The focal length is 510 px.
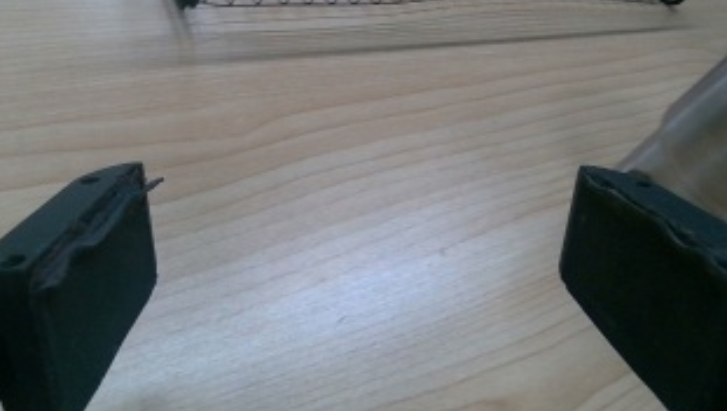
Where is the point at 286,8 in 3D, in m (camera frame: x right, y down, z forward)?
(-0.038, -0.098, 0.247)

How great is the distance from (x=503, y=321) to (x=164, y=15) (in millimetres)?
190

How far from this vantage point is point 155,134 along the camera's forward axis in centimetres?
18.3

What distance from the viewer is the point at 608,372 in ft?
0.608

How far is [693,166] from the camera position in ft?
0.598

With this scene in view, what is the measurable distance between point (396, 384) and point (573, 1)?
301 millimetres

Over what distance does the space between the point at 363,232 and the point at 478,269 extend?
45 mm

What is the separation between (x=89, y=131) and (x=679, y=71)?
34.7cm

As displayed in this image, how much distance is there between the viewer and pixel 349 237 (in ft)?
0.604

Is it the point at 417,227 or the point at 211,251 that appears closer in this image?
the point at 211,251

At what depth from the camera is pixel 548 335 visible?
18.6 centimetres

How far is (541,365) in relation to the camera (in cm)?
17.8

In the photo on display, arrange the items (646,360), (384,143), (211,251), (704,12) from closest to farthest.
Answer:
(646,360)
(211,251)
(384,143)
(704,12)

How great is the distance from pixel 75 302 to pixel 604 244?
8.8 cm

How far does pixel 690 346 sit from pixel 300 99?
0.562ft

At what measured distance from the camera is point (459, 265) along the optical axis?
7.55 inches

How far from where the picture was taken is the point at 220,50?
21.7 cm

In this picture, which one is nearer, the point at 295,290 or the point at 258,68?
the point at 295,290

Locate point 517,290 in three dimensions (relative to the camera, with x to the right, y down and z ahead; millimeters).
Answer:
(57, 32, 193)

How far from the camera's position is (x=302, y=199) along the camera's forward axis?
0.187 m

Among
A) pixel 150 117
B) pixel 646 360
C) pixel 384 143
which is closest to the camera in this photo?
pixel 646 360

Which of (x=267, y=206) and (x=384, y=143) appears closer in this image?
(x=267, y=206)

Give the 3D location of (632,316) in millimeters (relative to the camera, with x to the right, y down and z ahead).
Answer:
(45, 18, 88)
